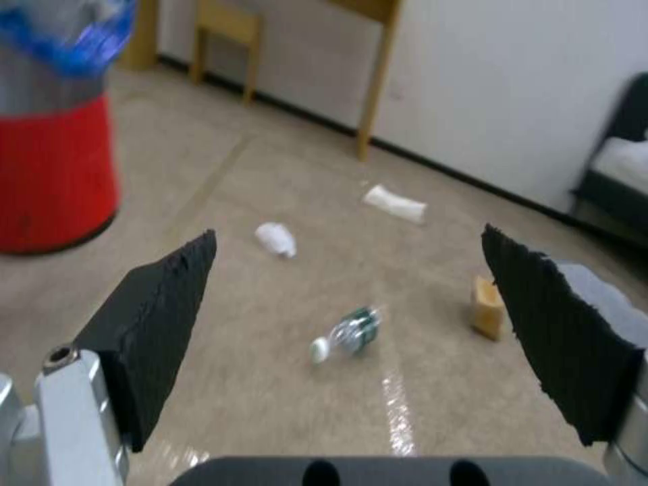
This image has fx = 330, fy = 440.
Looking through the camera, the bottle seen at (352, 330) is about 66 cm away.
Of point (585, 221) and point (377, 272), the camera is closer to point (377, 272).
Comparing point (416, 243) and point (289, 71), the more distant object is point (289, 71).
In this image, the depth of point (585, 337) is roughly 8 cm.
